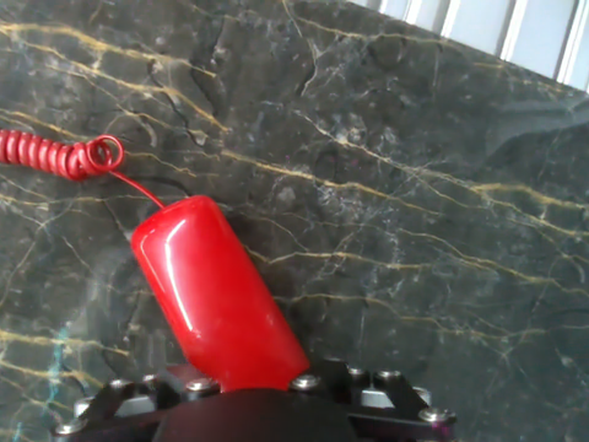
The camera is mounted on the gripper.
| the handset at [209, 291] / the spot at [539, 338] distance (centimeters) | 19.9 |
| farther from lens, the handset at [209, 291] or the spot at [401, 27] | spot at [401, 27] |
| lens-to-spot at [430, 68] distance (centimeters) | 31.1 |
